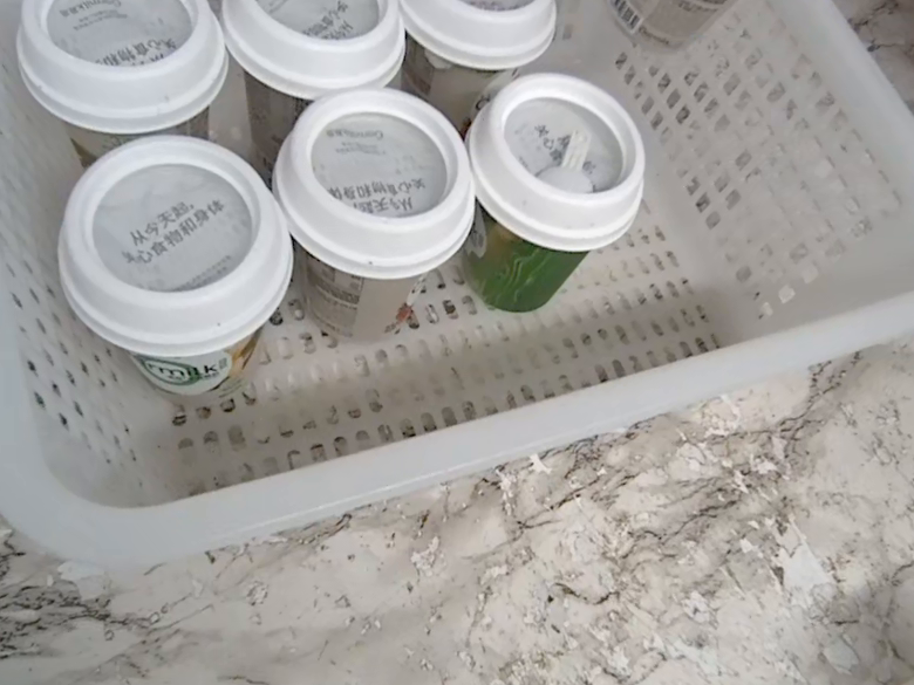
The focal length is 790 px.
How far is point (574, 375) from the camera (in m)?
0.362
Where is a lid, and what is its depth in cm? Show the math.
Location: (171, 234)
Opposite edges: (58, 247), (290, 247)
Size in the image = 290 − 58 = 232 px
Physical size ≈ 6.7 cm
Distance = focal length × physical size / size in the image = 790 × 6.7 / 232 = 22.8 cm
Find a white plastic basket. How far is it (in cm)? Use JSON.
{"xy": [804, 244], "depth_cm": 33.1}
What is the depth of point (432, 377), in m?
0.344
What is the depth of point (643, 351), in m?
0.375
